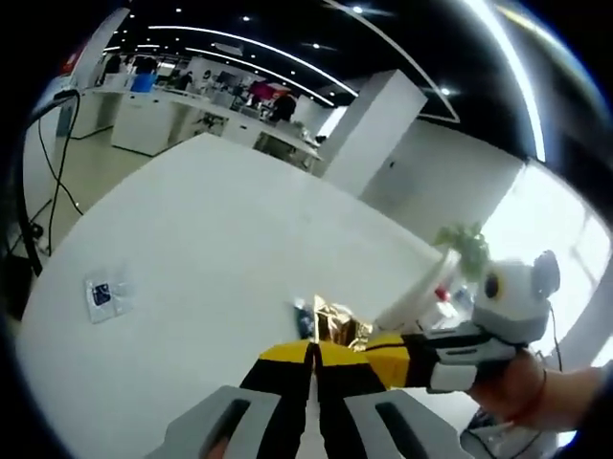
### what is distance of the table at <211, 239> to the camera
around 0.283 metres

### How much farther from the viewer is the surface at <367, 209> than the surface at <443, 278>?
around 0.831 metres

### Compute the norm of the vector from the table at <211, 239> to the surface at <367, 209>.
around 0.928 metres

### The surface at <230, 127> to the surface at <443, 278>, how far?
around 2.242 metres

